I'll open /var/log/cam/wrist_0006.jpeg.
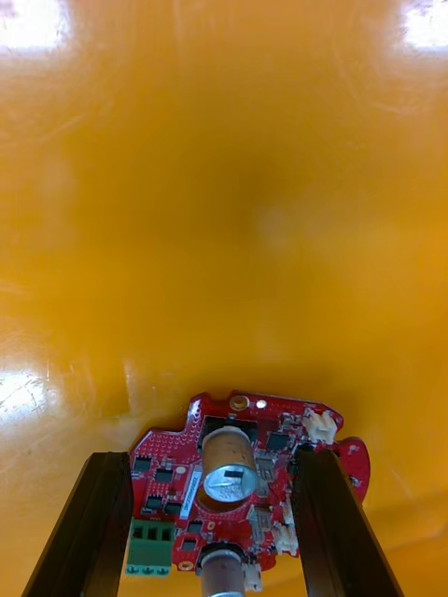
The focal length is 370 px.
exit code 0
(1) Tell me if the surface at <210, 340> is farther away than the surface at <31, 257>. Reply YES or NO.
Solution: YES
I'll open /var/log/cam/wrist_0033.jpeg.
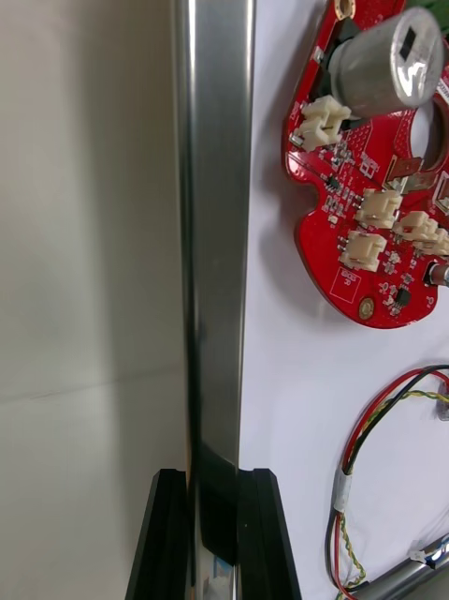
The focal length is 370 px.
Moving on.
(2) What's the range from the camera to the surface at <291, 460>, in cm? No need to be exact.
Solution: Approx. 17 centimeters
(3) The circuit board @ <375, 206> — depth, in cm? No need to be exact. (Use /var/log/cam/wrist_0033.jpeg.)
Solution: Approx. 12 centimeters
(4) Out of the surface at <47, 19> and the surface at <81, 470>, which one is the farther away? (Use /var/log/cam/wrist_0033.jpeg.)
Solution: The surface at <81, 470>
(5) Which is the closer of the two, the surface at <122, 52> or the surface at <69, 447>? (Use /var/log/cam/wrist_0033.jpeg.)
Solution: The surface at <122, 52>
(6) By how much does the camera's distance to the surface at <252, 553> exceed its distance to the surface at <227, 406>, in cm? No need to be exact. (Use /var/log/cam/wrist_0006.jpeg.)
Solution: Approx. 3 centimeters
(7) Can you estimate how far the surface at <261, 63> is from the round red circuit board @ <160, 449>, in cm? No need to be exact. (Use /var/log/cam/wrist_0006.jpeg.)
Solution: Approx. 11 centimeters
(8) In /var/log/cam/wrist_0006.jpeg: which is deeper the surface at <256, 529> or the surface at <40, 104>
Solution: The surface at <256, 529>
